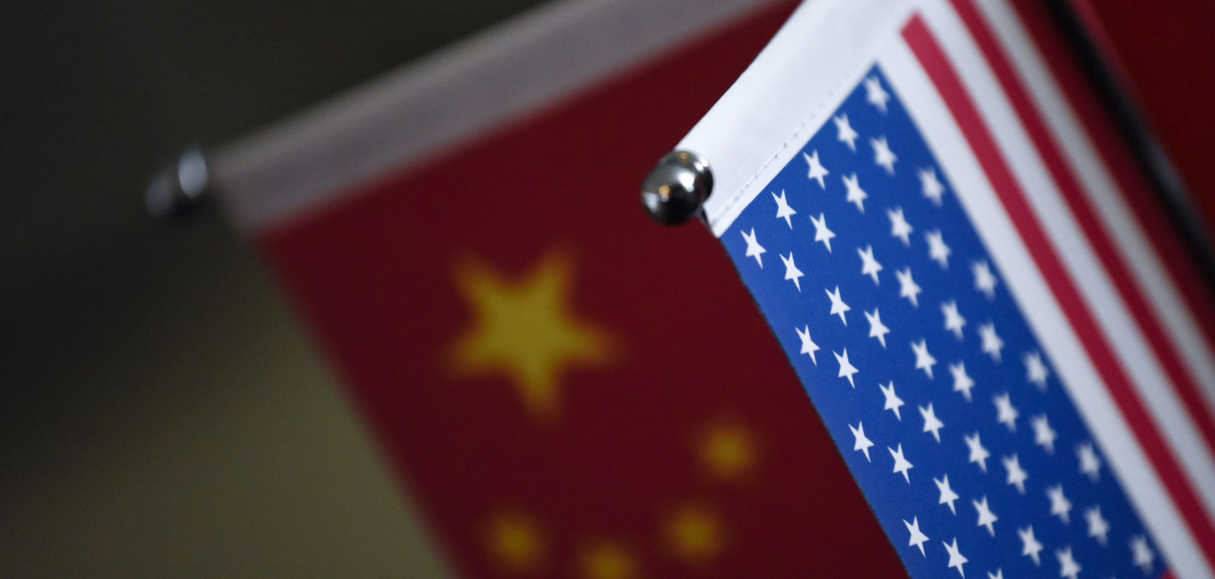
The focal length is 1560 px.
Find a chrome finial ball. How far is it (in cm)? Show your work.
Location: (677, 187)
Edge pixels: (654, 219), (701, 157)
Size in the image = √((701 − 654)² + (219 − 157)²) = 78 px
Physical size ≈ 1.6 cm
Depth = focal length × physical size ÷ size in the image = 1560 × 1.6 ÷ 78 = 32.0 cm
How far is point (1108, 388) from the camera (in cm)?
41.8
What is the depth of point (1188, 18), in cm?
43.8
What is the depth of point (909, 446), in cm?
35.0
